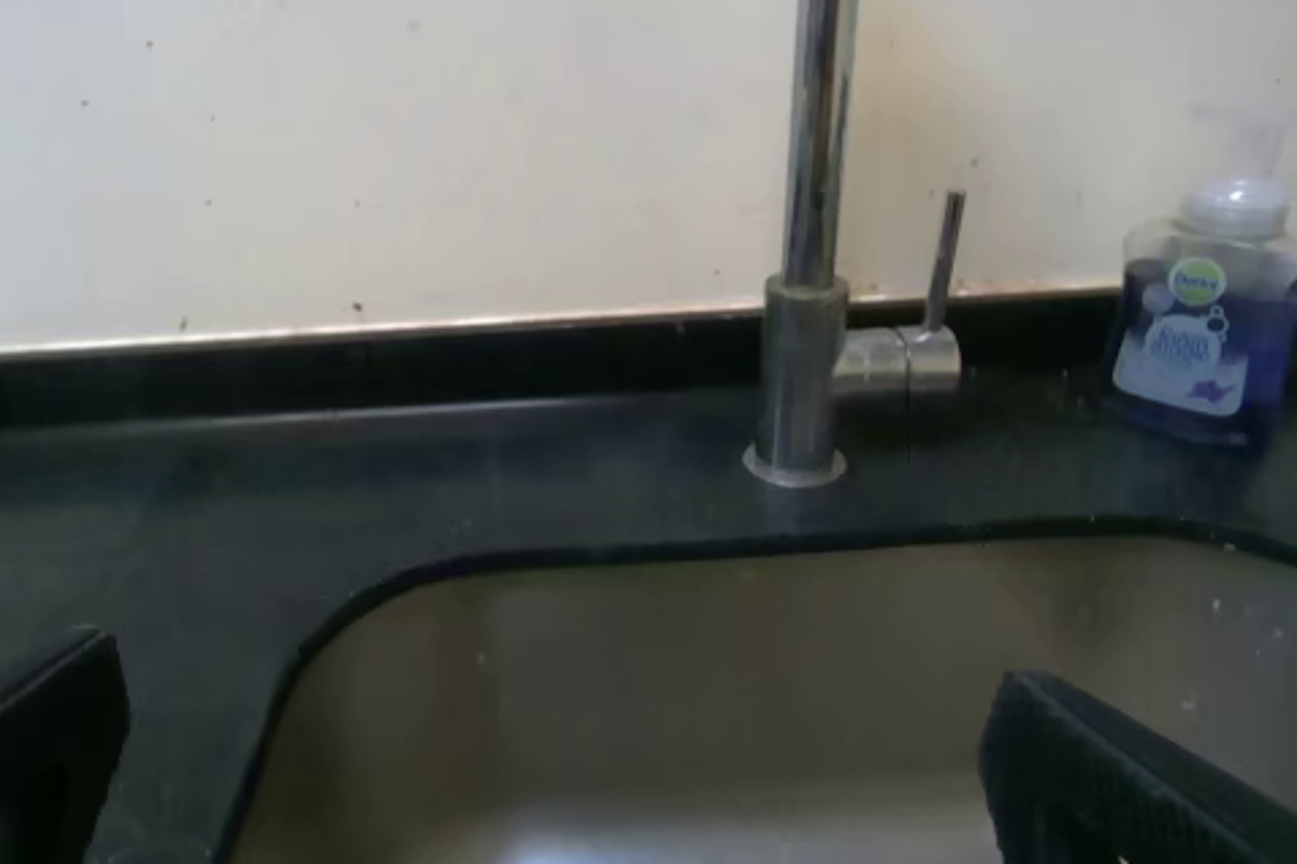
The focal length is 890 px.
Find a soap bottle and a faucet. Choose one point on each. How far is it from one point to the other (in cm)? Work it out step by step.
Soap bottle: at (1222, 277), depth ≈ 40.4 cm
Faucet: at (832, 364), depth ≈ 40.0 cm
Gap in the image plane ≈ 18.6 cm
Depth gap = 40.4 − 40.0 = 0.4 cm
Total distance = √(gap in the image plane² + depth gap²) = √(18.6² + 0.4²) = 18.6 cm
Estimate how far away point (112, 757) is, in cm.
9.5
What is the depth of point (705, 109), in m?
0.464
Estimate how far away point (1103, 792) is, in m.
0.078
